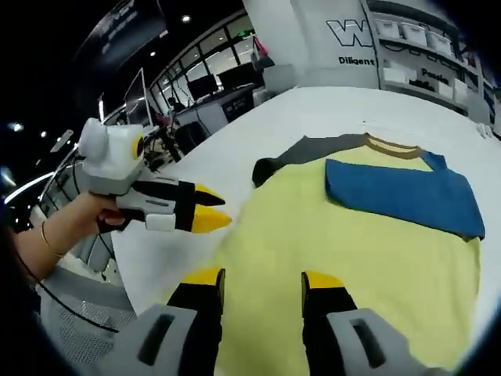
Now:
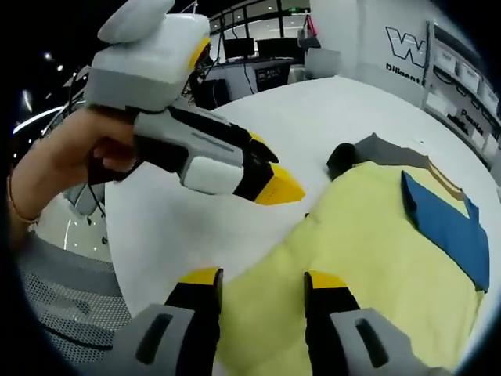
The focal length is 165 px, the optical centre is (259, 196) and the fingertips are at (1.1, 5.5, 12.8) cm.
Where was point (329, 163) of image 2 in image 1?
[254, 178]
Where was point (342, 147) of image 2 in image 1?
[259, 163]
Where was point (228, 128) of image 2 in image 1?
[175, 187]
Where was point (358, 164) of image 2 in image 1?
[278, 170]
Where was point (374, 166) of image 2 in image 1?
[293, 167]
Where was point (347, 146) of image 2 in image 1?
[262, 161]
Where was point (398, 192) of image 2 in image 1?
[322, 180]
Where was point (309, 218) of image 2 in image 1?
[234, 228]
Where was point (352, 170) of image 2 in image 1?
[271, 178]
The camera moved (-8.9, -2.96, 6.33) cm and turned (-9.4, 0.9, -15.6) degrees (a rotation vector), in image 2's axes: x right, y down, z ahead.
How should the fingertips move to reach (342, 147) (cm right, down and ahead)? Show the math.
In image 1: (259, 163)
Lens distortion: too large to triangulate
Estimated depth ~ 17.8 cm
Right of the camera ~ 10.2 cm
Down from the camera ~ -5.9 cm
Offset = (right, down, depth) - fingertips = (10.2, -5.9, 17.8) - (1.1, 5.5, 12.8) = (9.1, -11.4, 5.0) cm
If I closed now, would that point be between the fingertips? no
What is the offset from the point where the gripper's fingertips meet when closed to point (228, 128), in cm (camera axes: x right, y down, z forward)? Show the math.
In image 1: (175, 187)
Lens distortion: too large to triangulate
Estimated depth ~ 13.8 cm
Right of the camera ~ -2.7 cm
Down from the camera ~ -6.0 cm
Offset = (right, down, depth) - fingertips = (-2.7, -6.0, 13.8) - (1.1, 5.5, 12.8) = (-3.8, -11.5, 1.0) cm
If I closed now, would that point be between the fingertips? no
